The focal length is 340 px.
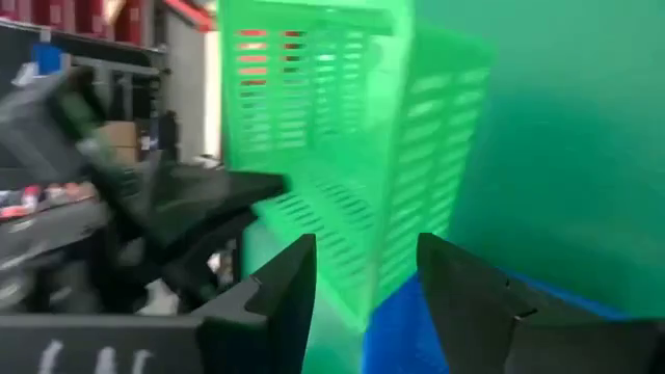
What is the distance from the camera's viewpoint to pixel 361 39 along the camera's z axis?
0.747 ft

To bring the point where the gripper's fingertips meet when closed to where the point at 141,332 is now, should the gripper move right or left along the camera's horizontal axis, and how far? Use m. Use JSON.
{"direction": "left", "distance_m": 0.030}

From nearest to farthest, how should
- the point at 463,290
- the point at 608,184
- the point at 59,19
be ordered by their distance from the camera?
1. the point at 463,290
2. the point at 608,184
3. the point at 59,19

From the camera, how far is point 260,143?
0.237 meters

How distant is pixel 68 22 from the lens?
292.4 centimetres

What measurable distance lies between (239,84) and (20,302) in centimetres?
15.5

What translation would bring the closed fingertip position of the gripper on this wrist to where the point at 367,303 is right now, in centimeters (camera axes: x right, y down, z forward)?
(0.5, 3.5, 4.6)

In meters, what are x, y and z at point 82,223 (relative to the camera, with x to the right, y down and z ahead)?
(-0.132, 0.019, 0.175)

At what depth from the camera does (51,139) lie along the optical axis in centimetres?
13.6

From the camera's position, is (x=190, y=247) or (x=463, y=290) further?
(x=190, y=247)

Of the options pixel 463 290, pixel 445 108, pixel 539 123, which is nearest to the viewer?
pixel 463 290

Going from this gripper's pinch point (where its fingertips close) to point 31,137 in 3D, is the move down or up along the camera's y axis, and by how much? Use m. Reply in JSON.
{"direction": "up", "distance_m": 0.039}

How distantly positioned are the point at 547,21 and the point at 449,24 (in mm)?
71

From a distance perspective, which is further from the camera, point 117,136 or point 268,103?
point 117,136

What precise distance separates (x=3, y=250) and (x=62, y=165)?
70 millimetres

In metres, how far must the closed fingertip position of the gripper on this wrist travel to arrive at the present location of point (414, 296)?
0.185

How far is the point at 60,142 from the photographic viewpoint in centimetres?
13.8

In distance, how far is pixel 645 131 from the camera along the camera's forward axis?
7.05 inches

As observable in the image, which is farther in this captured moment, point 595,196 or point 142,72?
point 142,72

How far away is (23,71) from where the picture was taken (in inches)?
114.93

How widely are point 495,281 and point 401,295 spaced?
20.6cm

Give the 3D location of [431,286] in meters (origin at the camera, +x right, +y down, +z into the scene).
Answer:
(0.027, 0.027, 0.092)

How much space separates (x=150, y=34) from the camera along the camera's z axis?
10.815ft

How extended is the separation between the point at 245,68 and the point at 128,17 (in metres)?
3.835

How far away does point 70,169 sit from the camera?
14.4 cm

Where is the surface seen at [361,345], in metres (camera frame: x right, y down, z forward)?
(0.031, 0.172, 0.366)

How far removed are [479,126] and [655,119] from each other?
0.095 meters
